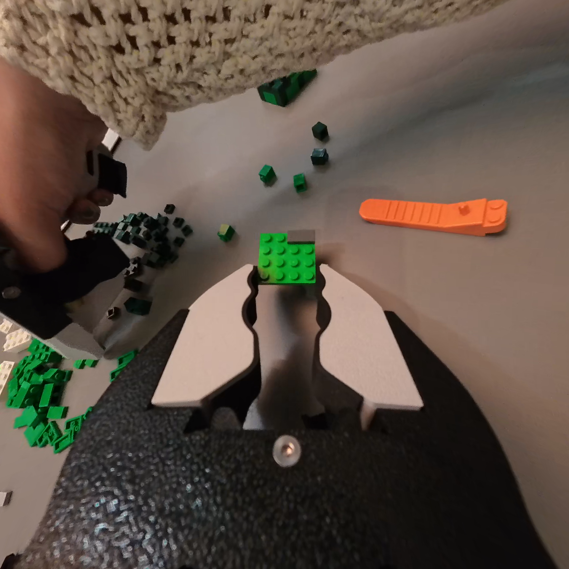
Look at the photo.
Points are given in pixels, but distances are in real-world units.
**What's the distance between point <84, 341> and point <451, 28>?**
around 35.8 cm

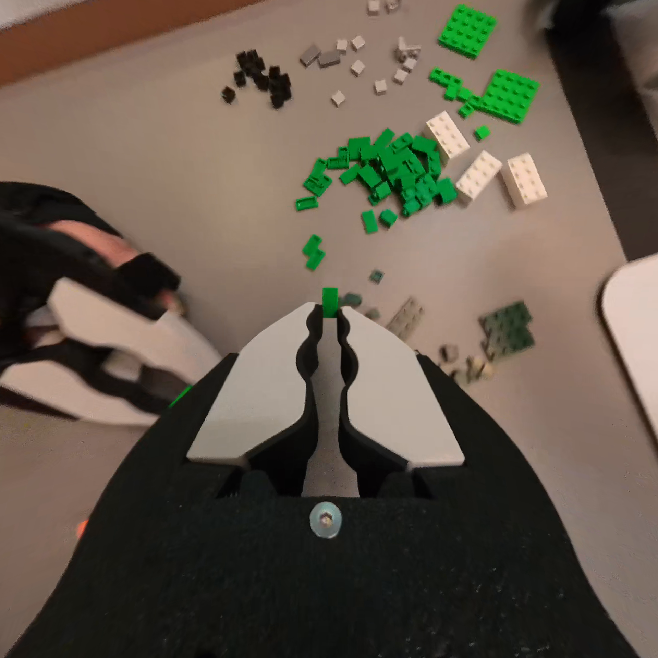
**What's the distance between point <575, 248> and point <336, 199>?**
around 17.3 cm

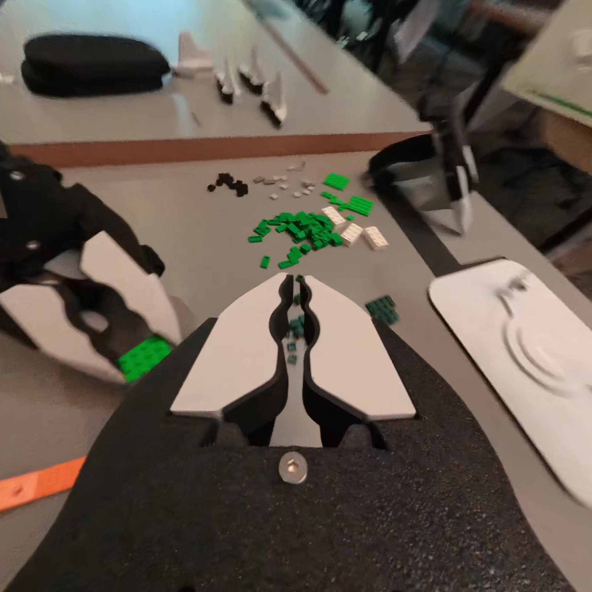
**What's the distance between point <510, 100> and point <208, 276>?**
around 273.5 cm

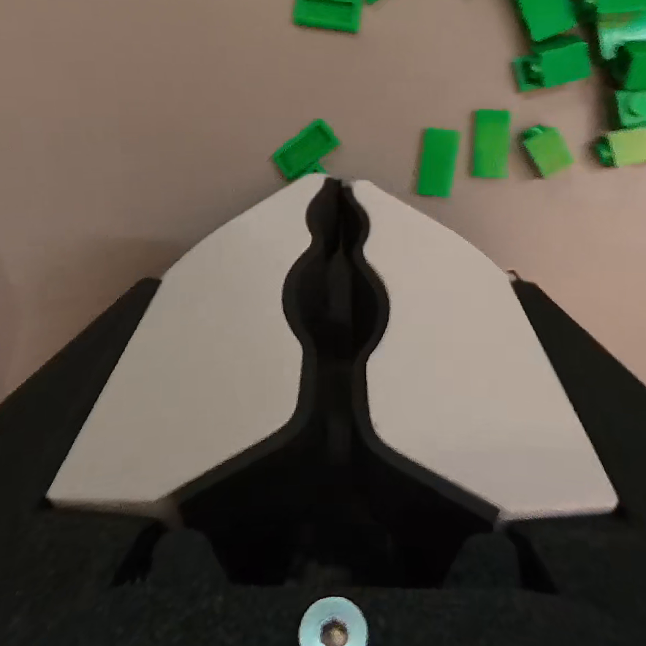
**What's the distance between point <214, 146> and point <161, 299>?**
around 6.9 cm

